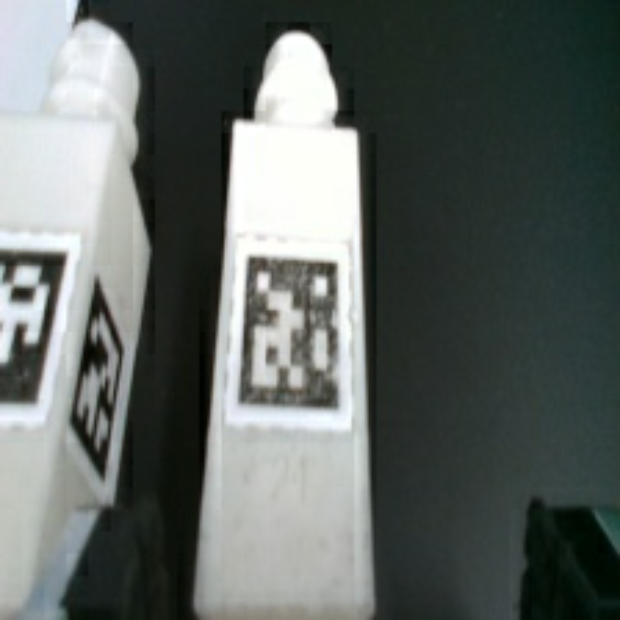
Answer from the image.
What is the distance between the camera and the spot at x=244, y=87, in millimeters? 149 millimeters
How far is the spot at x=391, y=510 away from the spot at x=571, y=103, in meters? 0.113 meters
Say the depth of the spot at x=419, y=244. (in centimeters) 13.5 centimeters
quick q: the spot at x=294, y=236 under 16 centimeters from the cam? Yes
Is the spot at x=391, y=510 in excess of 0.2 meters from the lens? No
